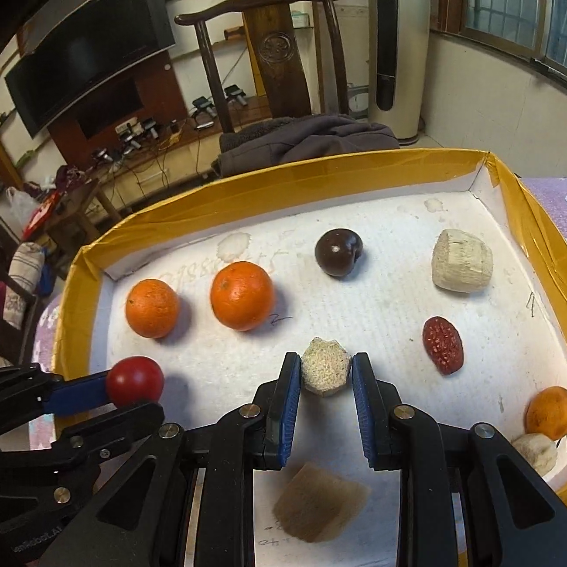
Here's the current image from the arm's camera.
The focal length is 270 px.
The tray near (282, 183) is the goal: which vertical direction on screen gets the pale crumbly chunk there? Up.
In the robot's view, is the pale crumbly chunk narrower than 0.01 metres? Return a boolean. False
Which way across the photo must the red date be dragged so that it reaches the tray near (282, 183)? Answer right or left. Left.
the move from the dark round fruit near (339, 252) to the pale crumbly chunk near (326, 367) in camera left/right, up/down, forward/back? 0.007 metres left / 0.053 metres down / 0.027 metres back.
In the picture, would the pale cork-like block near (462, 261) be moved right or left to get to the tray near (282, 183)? Left.
